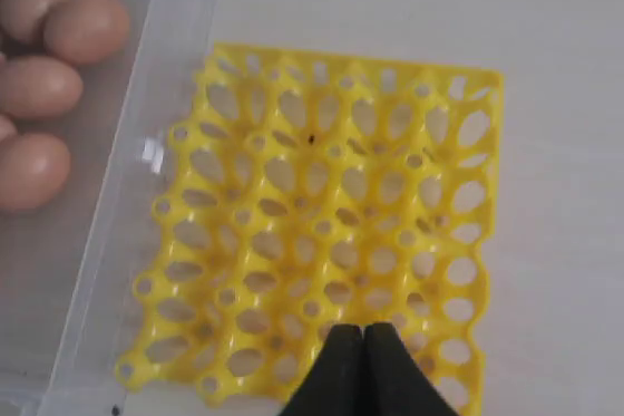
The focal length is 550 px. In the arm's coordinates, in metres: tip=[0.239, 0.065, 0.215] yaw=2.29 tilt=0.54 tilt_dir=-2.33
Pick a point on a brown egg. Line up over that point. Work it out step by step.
Brown egg: at (40, 86)
Where the gripper would land: (369, 331)
Offset right in the image ≈ -0.208 m
Offset up in the image ≈ 0.149 m
Image right, in the arm's axes = (cos(yaw), sin(yaw)) = (cos(2.29), sin(2.29)) = (-0.659, 0.752)
Image up, in the arm's axes = (-sin(yaw), cos(yaw)) = (-0.752, -0.659)
Move = offset right × image right + offset up × image up = -0.208 × (-0.659, 0.752) + 0.149 × (-0.752, -0.659) = (0.025, -0.255) m
Goal = tip + move = (0.239, 0.065) + (0.025, -0.255) = (0.264, -0.190) m
Distance to move = √(0.025² + (-0.255)²) = 0.256 m
Lined up already (within 0.02 m)? 0.256 ≥ 0.02, so no
